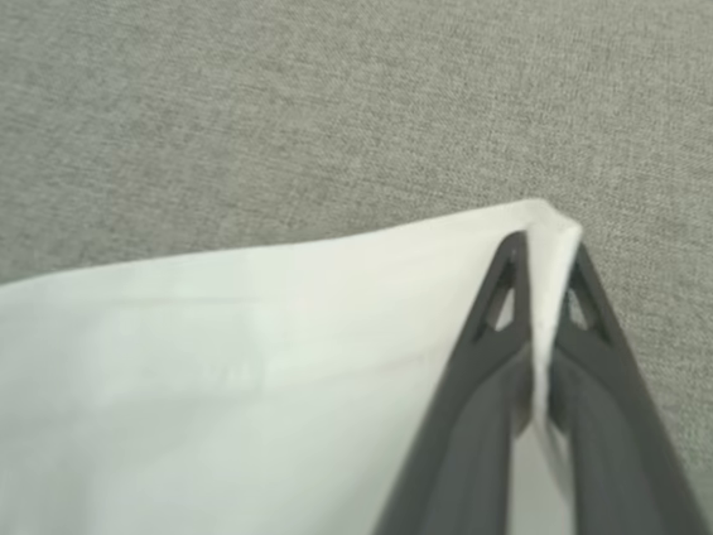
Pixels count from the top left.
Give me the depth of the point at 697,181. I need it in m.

About 0.135 metres.

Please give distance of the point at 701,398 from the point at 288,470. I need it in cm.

8.2 centimetres

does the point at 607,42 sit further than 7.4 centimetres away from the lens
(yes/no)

Yes

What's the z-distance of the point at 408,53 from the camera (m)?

It's 0.159 metres away.

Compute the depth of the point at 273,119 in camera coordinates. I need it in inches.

The point at 273,119 sits about 6.1 inches away.

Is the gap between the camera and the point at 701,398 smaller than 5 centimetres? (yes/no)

No

